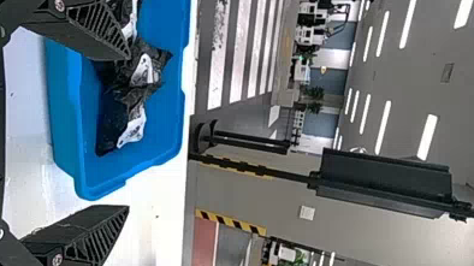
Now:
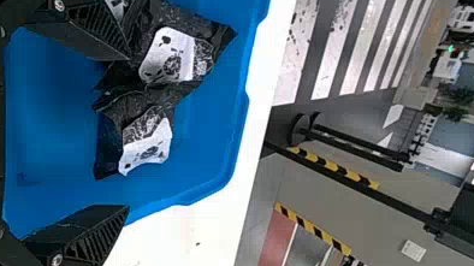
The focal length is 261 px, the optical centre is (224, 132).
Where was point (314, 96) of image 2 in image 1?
[210, 106]
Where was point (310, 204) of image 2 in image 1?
[226, 200]
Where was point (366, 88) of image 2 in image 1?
[249, 95]
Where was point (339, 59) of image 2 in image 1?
[224, 73]
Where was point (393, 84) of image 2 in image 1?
[268, 89]
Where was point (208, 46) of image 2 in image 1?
[158, 63]
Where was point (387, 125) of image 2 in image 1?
[271, 124]
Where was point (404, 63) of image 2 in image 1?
[272, 71]
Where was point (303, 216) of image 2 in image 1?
[221, 213]
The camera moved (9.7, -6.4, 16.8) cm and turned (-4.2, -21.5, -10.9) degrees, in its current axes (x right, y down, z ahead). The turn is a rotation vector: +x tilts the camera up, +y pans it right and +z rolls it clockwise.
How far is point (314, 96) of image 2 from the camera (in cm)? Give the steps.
Same point in image 1: (210, 106)
Lens distortion: small
With the camera's turn undone = (210, 106) rotated by (4.2, 21.5, 10.9) degrees = (318, 92)
Parallax in x = 318 - 314 = 4 px, too small to triangulate
Depth by eye ≈ 250.5 cm
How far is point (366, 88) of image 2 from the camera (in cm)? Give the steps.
Same point in image 1: (249, 95)
Lens distortion: small
With the camera's turn undone = (249, 95) rotated by (4.2, 21.5, 10.9) degrees = (367, 86)
Parallax in y = 86 - 88 = -2 px, too small to triangulate
Depth by eye ≈ 375.1 cm
